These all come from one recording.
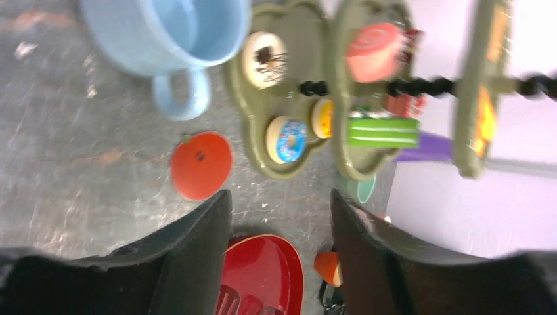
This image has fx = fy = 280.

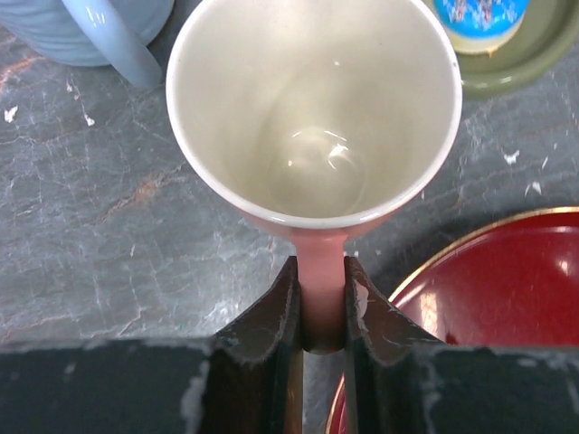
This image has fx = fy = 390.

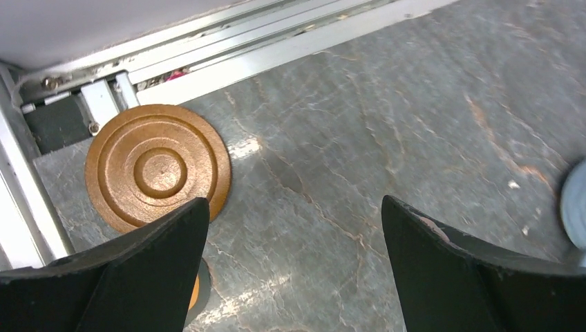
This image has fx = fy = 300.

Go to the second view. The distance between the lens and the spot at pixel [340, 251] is 0.114 m.
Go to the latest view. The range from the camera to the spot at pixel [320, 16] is 0.276 m.
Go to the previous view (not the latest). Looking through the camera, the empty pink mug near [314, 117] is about 0.155 m away.
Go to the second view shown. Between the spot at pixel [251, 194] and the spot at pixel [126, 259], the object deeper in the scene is the spot at pixel [126, 259].
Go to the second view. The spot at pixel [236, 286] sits 0.242 m from the camera.
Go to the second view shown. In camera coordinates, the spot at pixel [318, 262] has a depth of 0.113 m.
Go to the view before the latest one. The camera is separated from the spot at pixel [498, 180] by 0.237 m.
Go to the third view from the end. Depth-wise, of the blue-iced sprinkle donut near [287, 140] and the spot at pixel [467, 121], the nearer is the spot at pixel [467, 121].
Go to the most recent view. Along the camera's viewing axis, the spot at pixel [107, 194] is 0.227 m out.
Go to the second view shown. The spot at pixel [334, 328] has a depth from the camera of 0.114 m.
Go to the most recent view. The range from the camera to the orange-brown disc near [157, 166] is 0.235 m.
